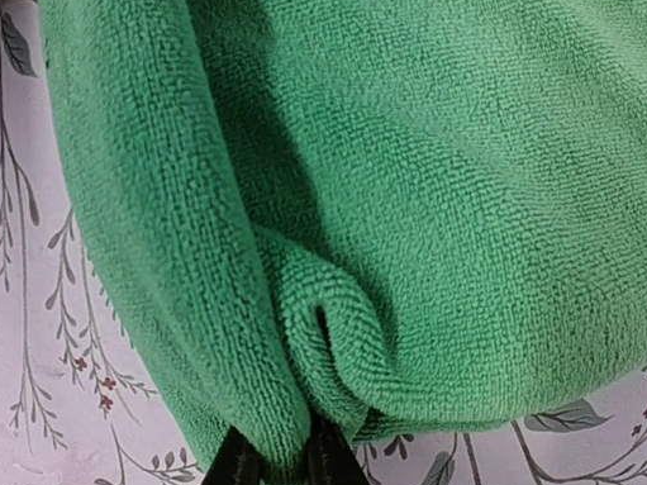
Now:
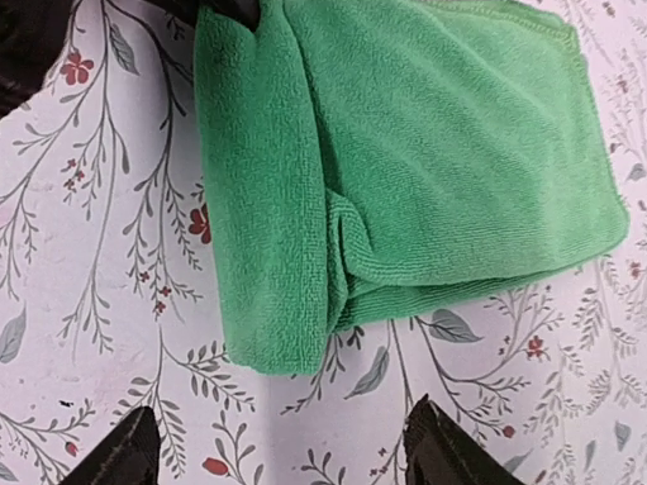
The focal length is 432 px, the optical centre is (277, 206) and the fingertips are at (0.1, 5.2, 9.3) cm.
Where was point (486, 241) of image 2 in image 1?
[636, 313]
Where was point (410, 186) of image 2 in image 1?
[477, 211]
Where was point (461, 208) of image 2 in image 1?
[591, 241]
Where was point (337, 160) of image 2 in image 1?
[310, 171]
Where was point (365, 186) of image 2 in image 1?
[379, 219]
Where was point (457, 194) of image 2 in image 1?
[581, 207]
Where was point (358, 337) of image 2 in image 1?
[404, 443]
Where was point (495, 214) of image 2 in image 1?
out of view
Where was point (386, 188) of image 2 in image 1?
[424, 218]
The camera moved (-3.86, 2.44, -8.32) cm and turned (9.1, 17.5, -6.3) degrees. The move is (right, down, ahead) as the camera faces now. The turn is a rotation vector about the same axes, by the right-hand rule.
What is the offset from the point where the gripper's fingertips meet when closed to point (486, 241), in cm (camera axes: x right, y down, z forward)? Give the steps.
Same point in image 1: (636, 313)
Lens distortion: too large to triangulate
Estimated depth ≈ 16.1 cm
Right of the camera ≈ 8.5 cm
Down from the camera ≈ 1.4 cm
From the fingertips = (right, down, depth) - fingertips = (8.5, 1.4, 16.1) - (0.1, 5.2, 9.3) = (8.4, -3.8, 6.8) cm
Between the fingers? no
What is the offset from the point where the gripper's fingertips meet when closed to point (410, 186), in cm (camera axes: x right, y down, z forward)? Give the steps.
Same point in image 1: (477, 211)
Lens distortion: large, but it mostly cancels out here
With the camera's turn undone = (477, 211) rotated by (-9.1, -17.5, 6.3) degrees = (329, 291)
Disparity in y = 291 - 186 = 105 px
Pixels from centre = 291 - 206 = 85 px
Depth = (focal length · move down - pixels from centre · move ahead) / disparity = (432 · 2.44 - 85 · (-8.32)) / 105 = (1054.08 - (-707.2)) / 105 = 1761.28 / 105 = 16.8 cm
Right of the camera = (x - centre x) · depth / focal length = (410 - 277) · 16.8 / 432 = 5.2 cm
Down from the camera = (y - centre y) · depth / focal length = (186 - 206) · 16.8 / 432 = -0.8 cm
From the fingertips = (right, down, depth) - fingertips = (5.2, -0.8, 16.8) - (0.1, 5.2, 9.3) = (5.1, -6.0, 7.5) cm
Between the fingers? no
